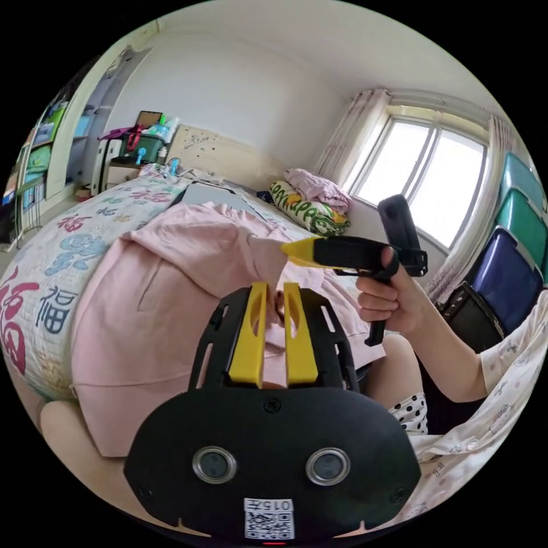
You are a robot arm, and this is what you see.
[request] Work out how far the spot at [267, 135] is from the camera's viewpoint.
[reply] 2.521 m, roughly.
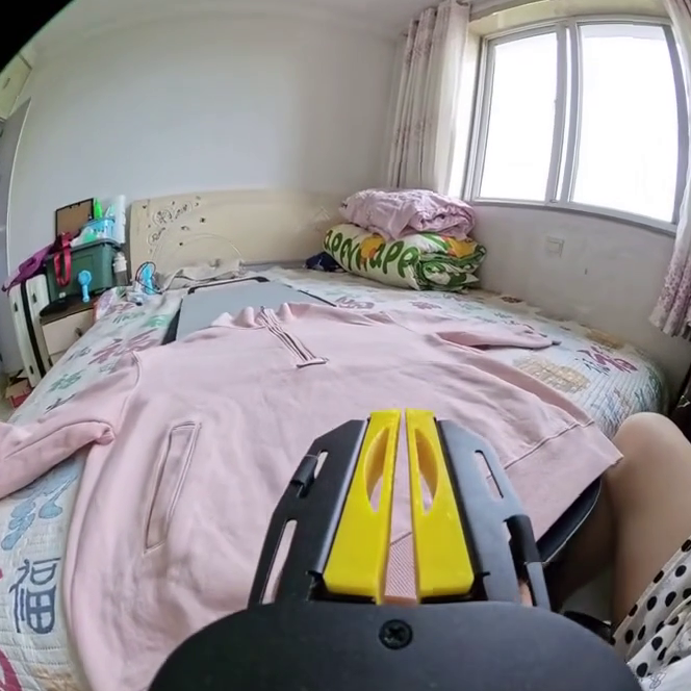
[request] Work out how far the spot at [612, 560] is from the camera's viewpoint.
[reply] 0.365 m, roughly.
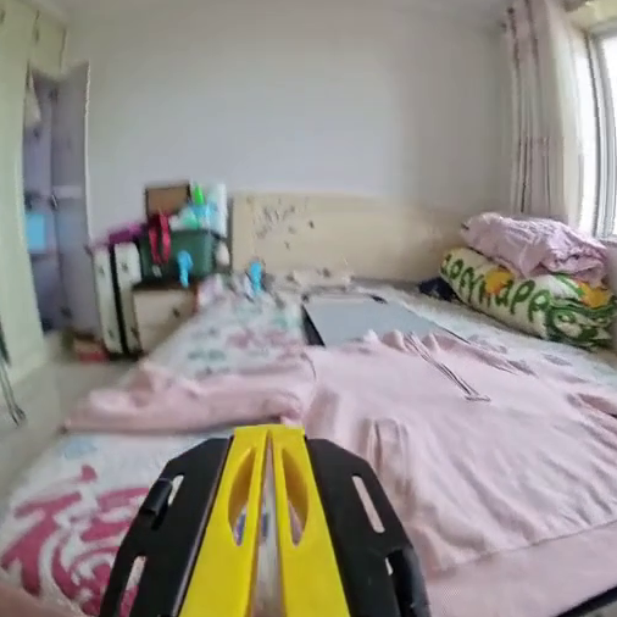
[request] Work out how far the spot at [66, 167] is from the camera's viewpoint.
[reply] 3.242 m, roughly.
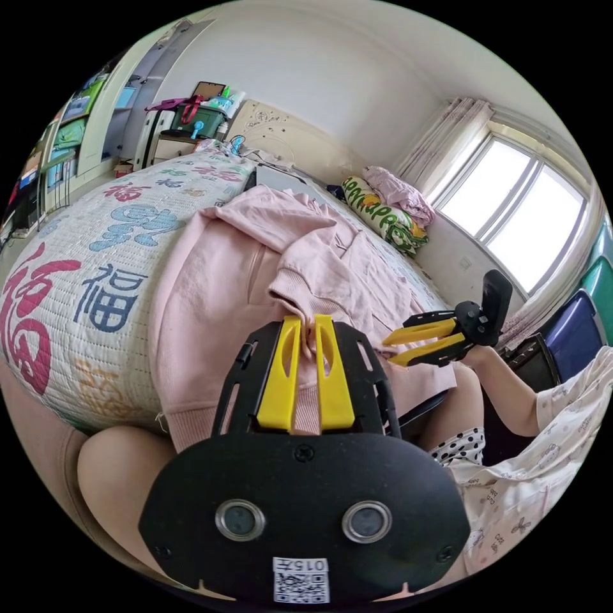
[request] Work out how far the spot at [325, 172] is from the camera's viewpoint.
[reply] 2.691 m, roughly.
